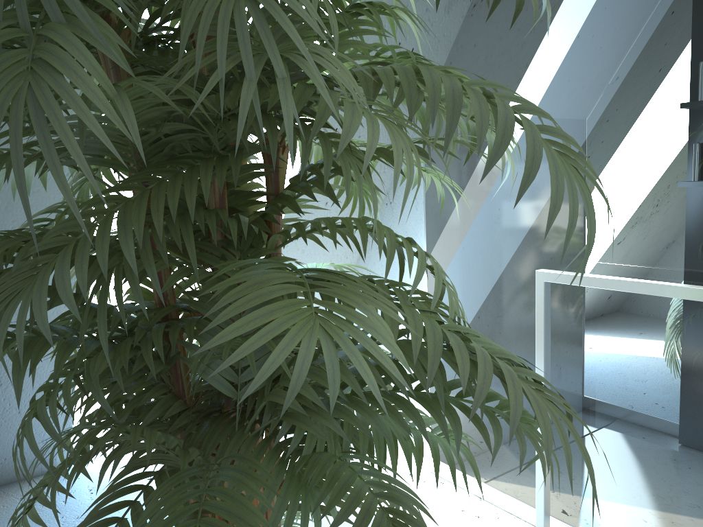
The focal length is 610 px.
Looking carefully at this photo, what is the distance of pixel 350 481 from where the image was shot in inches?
26.1

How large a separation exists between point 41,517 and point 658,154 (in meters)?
2.28

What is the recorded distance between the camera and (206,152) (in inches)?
29.8

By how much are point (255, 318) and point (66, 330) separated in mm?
383

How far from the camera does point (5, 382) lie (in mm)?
2040

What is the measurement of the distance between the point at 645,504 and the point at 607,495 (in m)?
0.11

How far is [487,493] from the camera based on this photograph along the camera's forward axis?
212cm

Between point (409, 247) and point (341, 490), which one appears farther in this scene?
point (409, 247)

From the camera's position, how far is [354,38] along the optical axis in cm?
182

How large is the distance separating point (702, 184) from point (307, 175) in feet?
3.51

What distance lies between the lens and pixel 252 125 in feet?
2.47

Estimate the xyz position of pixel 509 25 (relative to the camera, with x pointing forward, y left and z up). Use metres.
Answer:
(1.83, -0.48, 0.72)

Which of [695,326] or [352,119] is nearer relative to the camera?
[352,119]

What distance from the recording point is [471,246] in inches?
81.1

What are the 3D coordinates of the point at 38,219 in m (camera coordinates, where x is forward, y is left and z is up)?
(0.88, 0.45, 0.06)

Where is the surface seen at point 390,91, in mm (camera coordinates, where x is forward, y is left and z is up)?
(599, -38, 169)

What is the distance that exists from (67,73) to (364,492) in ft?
1.58

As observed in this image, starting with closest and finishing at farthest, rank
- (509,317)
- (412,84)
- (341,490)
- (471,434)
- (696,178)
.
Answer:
(412,84) < (341,490) < (696,178) < (509,317) < (471,434)

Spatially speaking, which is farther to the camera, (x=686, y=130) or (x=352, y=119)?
(x=686, y=130)

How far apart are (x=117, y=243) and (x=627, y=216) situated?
1315mm

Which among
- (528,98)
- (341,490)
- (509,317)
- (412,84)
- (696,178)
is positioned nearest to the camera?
(412,84)

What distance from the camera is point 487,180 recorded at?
197 cm

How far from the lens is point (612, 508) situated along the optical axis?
1.73 metres
